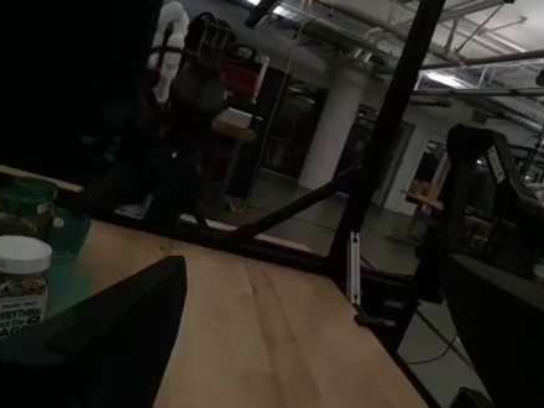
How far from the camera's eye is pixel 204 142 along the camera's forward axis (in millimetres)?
534

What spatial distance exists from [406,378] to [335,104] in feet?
16.206

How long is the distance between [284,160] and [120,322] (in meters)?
5.158

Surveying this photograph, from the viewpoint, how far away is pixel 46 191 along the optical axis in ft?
1.484

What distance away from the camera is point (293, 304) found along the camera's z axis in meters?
0.645

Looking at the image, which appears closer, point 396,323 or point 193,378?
point 193,378

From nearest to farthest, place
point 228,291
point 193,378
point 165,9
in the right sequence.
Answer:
point 193,378 → point 228,291 → point 165,9

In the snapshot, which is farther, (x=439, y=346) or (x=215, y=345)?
(x=439, y=346)

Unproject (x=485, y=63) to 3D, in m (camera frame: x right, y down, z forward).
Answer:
(2.455, -1.616, 4.524)

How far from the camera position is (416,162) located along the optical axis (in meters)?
5.020

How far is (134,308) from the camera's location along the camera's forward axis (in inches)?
3.00

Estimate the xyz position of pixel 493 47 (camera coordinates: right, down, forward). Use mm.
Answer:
(2527, -1782, 4469)

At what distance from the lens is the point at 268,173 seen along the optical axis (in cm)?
520.8

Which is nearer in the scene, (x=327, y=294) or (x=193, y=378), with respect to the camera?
(x=193, y=378)

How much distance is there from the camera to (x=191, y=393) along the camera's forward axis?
37.9cm

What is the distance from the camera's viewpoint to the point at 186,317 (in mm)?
505

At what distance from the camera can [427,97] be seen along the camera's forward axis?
197.52 inches

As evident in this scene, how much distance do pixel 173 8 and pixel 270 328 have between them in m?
2.493

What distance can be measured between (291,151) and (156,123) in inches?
186.84

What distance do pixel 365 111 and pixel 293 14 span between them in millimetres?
1550

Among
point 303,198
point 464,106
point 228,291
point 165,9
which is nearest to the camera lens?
point 228,291

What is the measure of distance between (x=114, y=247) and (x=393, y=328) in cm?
61.7

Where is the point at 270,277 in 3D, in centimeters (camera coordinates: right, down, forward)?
(-0.3, 13.3, 72.4)
